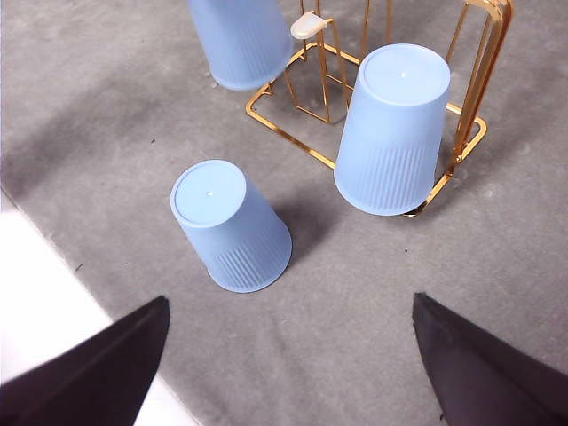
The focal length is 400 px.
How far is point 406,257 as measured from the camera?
13.62 inches

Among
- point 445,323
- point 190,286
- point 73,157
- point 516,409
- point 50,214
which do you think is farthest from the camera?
point 73,157

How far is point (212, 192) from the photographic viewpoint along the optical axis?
28.3 cm

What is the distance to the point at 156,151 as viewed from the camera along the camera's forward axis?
451 mm

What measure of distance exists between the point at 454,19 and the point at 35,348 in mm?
557

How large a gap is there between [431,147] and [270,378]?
21.4cm

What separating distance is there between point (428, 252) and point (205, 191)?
0.195 meters

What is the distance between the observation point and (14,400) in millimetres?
70

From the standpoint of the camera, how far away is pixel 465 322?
101mm

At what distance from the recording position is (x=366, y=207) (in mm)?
309

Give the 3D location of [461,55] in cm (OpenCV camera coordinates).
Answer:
(18.6, -17.1, 43.9)

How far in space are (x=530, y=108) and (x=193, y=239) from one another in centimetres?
34.4

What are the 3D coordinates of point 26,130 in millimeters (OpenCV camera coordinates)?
(-331, -102, 503)

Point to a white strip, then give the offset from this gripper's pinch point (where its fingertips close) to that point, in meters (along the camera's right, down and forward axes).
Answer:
[44,302], offset (-0.237, 0.057, 0.262)

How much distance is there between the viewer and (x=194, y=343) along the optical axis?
342mm

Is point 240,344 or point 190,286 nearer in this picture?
point 240,344

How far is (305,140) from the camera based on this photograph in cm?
42.3

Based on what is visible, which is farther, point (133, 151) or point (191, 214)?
point (133, 151)
